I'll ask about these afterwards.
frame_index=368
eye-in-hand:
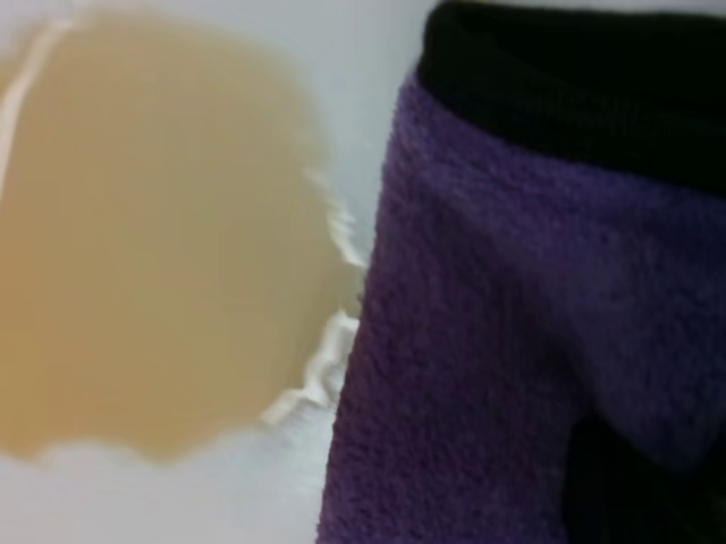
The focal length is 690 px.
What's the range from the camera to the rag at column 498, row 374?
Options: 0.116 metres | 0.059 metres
0.116 metres

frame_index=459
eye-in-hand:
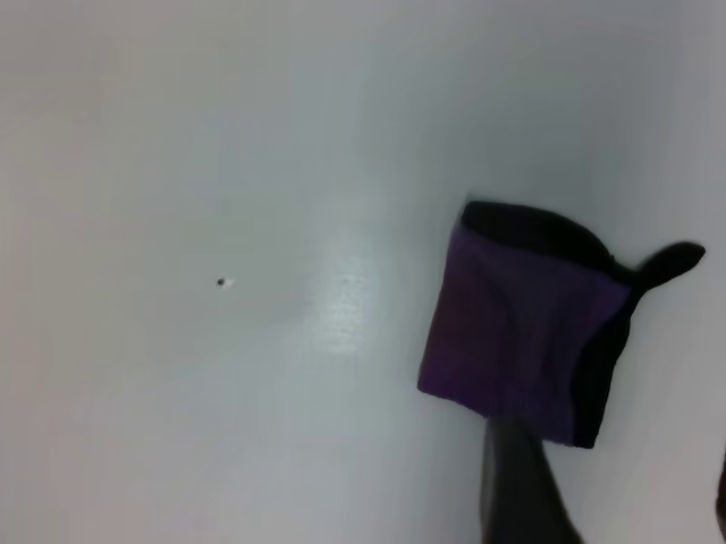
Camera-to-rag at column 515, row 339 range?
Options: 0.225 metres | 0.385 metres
0.385 metres

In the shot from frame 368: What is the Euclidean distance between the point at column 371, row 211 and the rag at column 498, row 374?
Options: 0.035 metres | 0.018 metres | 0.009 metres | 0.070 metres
0.035 metres

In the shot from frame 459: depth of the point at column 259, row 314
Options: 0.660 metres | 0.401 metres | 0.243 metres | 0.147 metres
0.401 metres

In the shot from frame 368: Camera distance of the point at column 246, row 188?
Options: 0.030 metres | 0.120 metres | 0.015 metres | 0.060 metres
0.120 metres

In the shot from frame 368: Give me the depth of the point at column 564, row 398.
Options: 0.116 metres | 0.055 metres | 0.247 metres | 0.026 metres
0.116 metres

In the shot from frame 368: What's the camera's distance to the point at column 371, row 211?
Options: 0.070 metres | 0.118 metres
0.118 metres

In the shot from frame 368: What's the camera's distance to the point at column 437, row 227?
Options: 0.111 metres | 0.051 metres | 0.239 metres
0.111 metres

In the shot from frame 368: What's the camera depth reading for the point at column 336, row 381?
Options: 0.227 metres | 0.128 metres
0.128 metres

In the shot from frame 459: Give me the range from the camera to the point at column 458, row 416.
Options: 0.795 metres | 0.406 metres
0.406 metres

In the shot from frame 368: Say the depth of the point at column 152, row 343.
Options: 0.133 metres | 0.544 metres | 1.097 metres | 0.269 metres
0.133 metres

